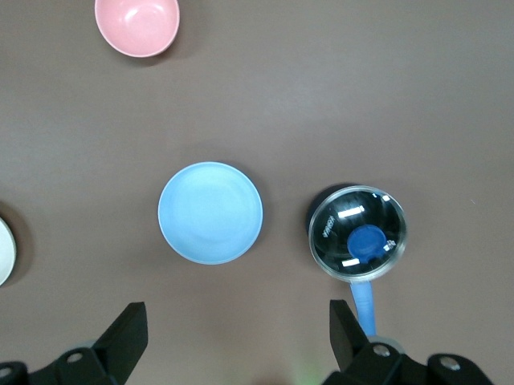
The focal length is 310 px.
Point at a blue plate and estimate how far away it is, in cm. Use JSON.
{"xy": [210, 212], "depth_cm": 61.8}
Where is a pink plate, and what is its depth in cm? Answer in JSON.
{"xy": [140, 28], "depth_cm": 55.2}
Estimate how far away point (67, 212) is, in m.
0.620
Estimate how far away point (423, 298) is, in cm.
64.8
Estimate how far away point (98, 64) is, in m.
0.570
